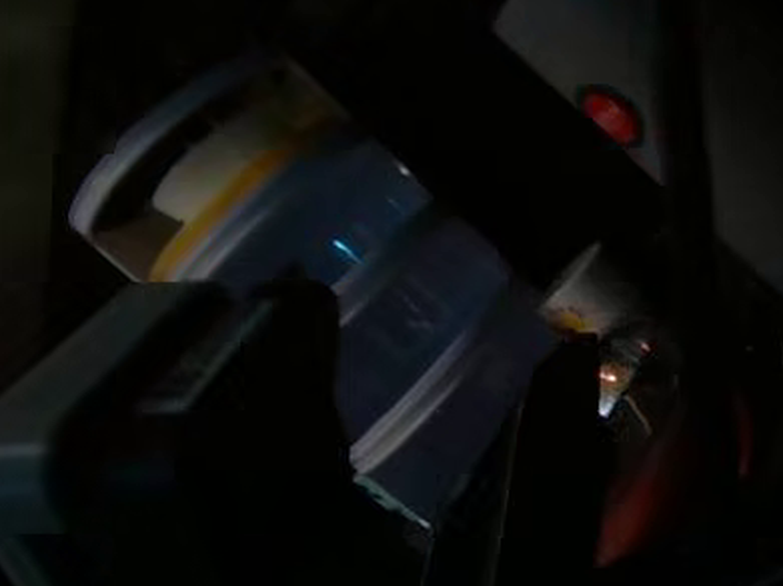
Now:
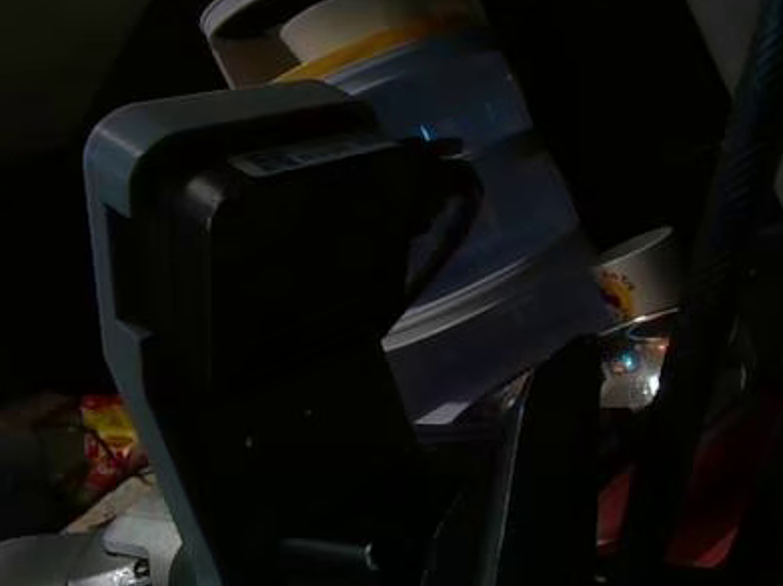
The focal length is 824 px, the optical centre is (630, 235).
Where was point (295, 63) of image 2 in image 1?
[179, 225]
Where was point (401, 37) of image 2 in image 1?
[267, 164]
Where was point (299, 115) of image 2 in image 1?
moved
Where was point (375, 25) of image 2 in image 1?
[236, 164]
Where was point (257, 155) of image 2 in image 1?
moved
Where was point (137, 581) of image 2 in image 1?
out of view
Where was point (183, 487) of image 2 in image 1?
moved
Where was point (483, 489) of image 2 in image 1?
on the gripper
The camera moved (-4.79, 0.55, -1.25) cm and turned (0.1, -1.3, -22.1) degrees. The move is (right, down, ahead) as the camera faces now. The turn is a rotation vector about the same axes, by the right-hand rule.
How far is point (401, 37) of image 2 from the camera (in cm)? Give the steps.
In image 1: (267, 164)
Lens distortion: small
With the camera's turn undone = (267, 164) rotated by (-0.1, 1.3, 22.1) degrees = (341, 39)
Disparity in x = 341 − 401 = -60 px
Pixels from centre = 341 − 630 = -289 px
Depth = (focal length × move right − pixels from centre × move ahead) / disparity = (824 × (-4.79) − (-289) × (-1.25)) / (-60) = (-3946.96 − 361.25) / (-60) = -4308.21 / (-60) = 71.8 cm
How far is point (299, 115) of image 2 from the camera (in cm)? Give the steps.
In image 1: it moved, so can't triangulate
Depth by eye ≈ 14.0 cm
